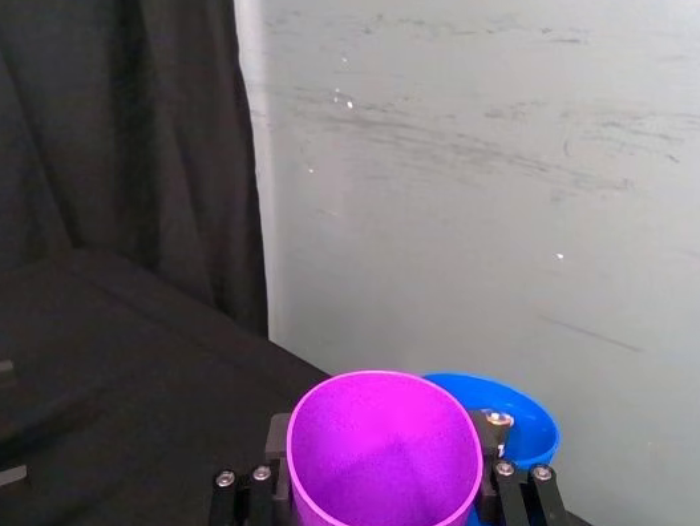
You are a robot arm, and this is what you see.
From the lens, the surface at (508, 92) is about 22.9 in away.
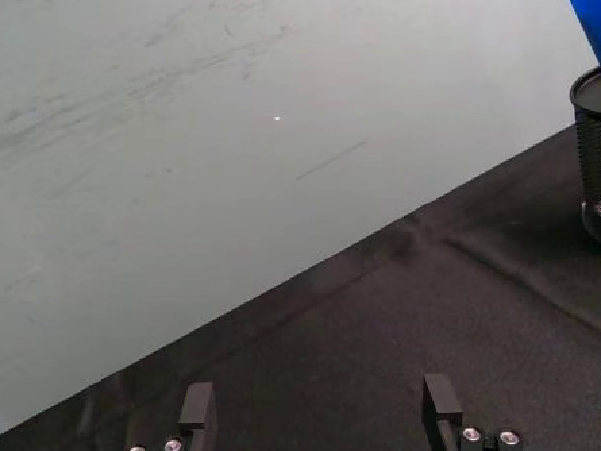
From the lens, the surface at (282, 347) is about 14.8 in away.
